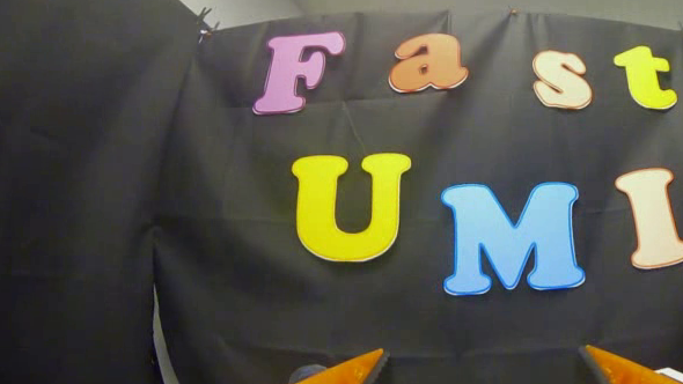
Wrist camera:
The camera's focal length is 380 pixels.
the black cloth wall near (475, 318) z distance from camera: 83.2 cm
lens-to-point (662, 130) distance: 78.4 cm
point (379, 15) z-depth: 120.7 cm
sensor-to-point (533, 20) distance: 104.7 cm
